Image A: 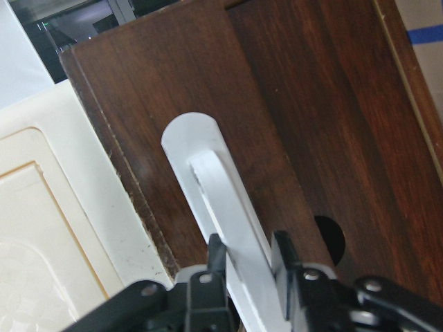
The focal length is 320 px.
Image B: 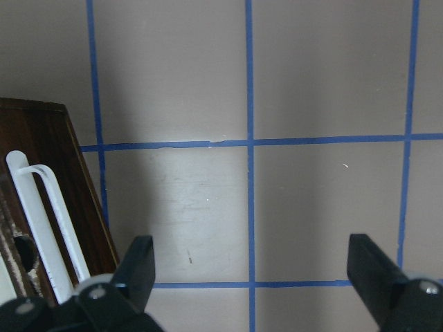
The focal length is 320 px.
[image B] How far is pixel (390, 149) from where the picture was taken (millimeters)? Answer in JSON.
{"result_mm": 500}

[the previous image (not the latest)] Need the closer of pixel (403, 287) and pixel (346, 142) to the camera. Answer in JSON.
{"result": "pixel (403, 287)"}

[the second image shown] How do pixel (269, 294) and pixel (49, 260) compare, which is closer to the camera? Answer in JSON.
{"result": "pixel (49, 260)"}

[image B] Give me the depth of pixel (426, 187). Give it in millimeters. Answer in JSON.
{"result_mm": 507}

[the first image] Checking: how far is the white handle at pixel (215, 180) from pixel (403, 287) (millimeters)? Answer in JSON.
{"result_mm": 84}

